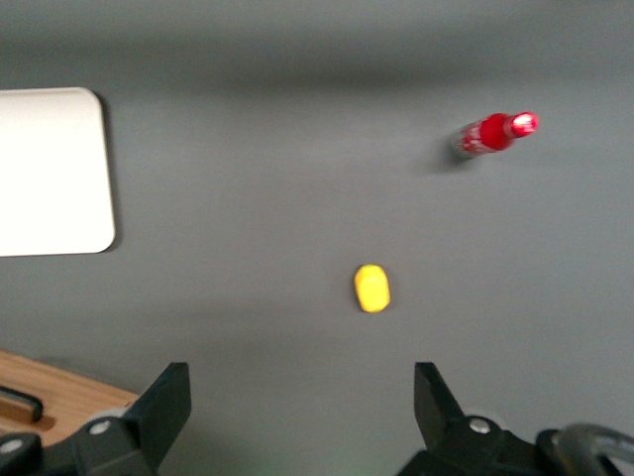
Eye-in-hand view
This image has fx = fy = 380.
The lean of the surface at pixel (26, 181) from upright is 90°.
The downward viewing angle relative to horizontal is 83°.
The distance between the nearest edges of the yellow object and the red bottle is 21.2 cm.
